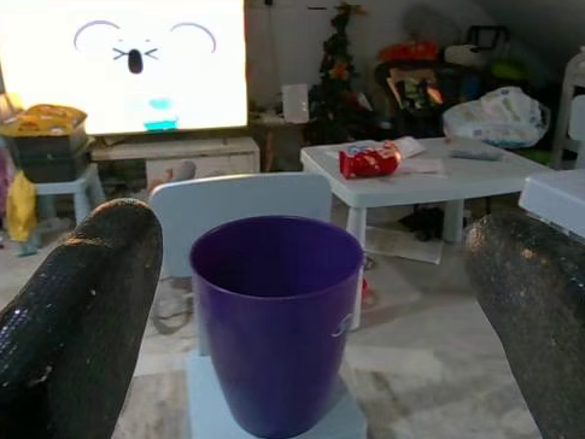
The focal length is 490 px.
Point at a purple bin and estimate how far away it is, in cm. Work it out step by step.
Location: (274, 277)
Endpoints: (242, 427), (284, 218)
Size in pixels = sqrt((284 - 242)**2 + (427 - 218)**2) = 213 px
True size ~ 36.1 cm
Depth = focal length * true size / size in pixels = 490 * 36.1 / 213 = 83.0 cm
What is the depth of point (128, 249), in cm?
7.9
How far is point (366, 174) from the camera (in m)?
1.466
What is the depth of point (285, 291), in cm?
91.3
